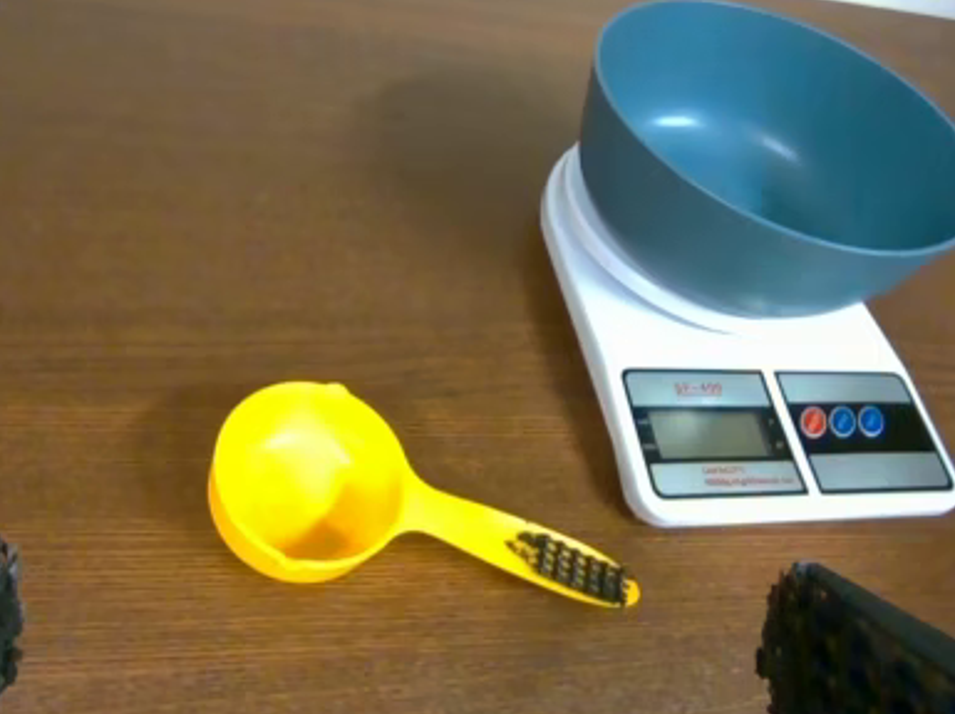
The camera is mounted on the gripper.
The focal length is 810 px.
Taking the yellow scoop at pixel (318, 492) as the reference point, is the bowl at pixel (782, 174) to the right or to the left in the picture?
Answer:
Right.
To get the red round button at pixel (814, 422) over to the yellow scoop at pixel (318, 492), would it have to go right or left in the image?
Answer:
Left.
Taking the yellow scoop at pixel (318, 492) as the starting point, is the bowl at pixel (782, 174) up or down in the frame?
Answer:
Up.
The red round button at pixel (814, 422) is the goal: which vertical direction on screen gets the bowl at pixel (782, 174) there?
Answer:
Down.
